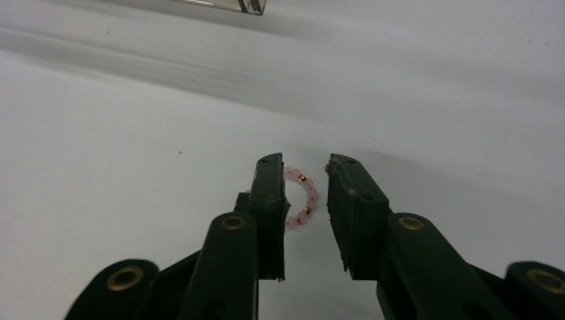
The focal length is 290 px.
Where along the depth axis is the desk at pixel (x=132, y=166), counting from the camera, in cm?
Approximately 14.1 cm.

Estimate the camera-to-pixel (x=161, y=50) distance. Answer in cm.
Approximately 15.1 cm.

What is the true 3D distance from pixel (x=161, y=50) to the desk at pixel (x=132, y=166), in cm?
Approximately 6.2 cm.

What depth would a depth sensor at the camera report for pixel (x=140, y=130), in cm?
Approximately 14.4 cm.

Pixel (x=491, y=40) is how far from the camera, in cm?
Approximately 13.4 cm.

